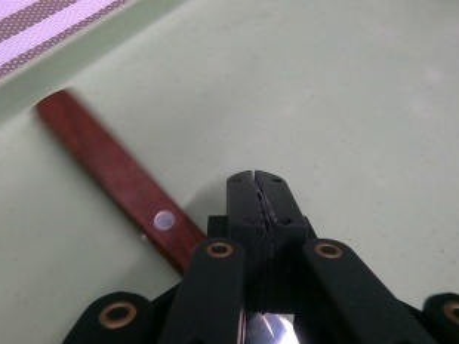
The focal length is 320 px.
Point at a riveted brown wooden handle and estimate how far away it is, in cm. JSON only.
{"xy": [96, 151], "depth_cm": 11.4}
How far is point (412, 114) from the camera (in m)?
0.148
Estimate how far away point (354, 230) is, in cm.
12.0
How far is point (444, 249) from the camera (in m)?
0.121
